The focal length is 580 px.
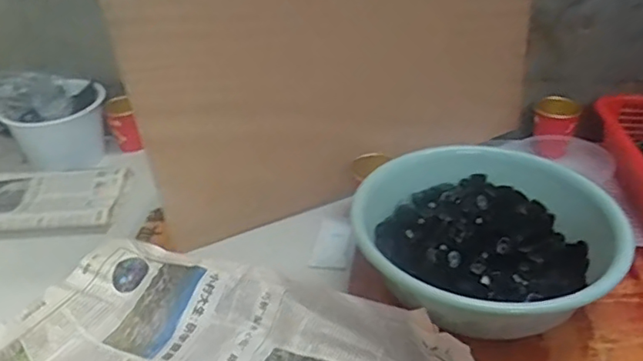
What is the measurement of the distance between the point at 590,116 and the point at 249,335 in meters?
0.622

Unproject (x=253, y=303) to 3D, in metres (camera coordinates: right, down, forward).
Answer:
(-0.078, 0.142, 0.671)

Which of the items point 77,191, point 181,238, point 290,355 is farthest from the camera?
point 77,191

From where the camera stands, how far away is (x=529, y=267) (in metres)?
0.691

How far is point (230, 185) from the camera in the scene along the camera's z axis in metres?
0.778

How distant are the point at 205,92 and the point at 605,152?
59.8 centimetres

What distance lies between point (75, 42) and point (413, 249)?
2.319 feet

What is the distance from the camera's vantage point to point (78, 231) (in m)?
0.853

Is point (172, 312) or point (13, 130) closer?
point (172, 312)

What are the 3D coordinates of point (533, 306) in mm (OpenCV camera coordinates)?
(197, 117, 533)

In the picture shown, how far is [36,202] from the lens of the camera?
0.894m

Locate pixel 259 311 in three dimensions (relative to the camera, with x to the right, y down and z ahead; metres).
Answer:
(-0.071, 0.150, 0.666)

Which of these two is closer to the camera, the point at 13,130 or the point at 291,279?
the point at 291,279

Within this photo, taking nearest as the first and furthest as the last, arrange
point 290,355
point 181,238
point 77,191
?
point 290,355 → point 181,238 → point 77,191

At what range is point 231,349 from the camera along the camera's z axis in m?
0.636

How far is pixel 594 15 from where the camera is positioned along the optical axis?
2.793 feet

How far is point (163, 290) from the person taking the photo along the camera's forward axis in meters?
0.704

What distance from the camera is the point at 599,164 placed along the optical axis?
87.9 centimetres

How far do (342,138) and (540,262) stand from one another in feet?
1.069

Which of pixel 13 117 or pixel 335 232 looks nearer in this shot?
pixel 335 232

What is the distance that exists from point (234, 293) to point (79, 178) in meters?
0.397

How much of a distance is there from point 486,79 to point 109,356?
669 millimetres

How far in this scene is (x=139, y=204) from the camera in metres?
0.927
